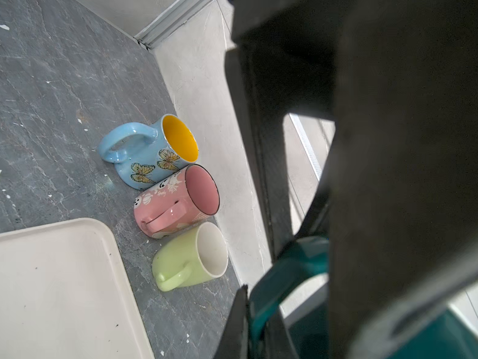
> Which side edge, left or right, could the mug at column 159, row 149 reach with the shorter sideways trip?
left
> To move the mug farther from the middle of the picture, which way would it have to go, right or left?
left
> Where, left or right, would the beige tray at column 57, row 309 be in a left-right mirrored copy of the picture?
right
